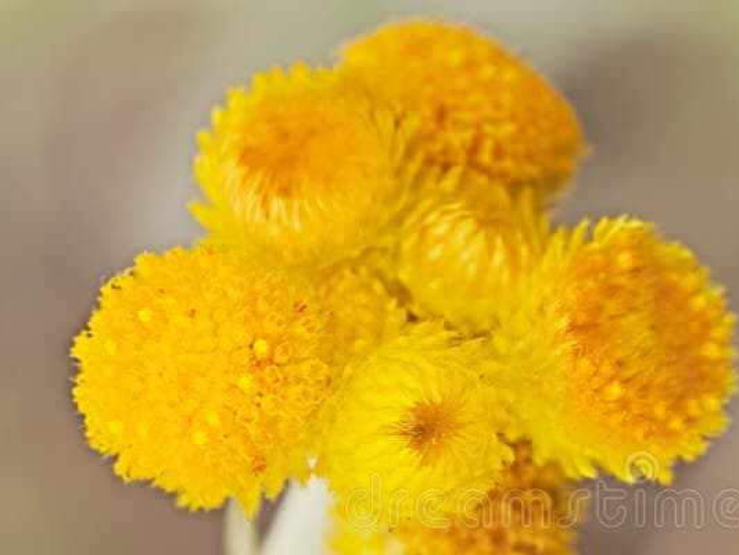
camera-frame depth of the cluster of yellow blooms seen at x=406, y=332 6.3 cm
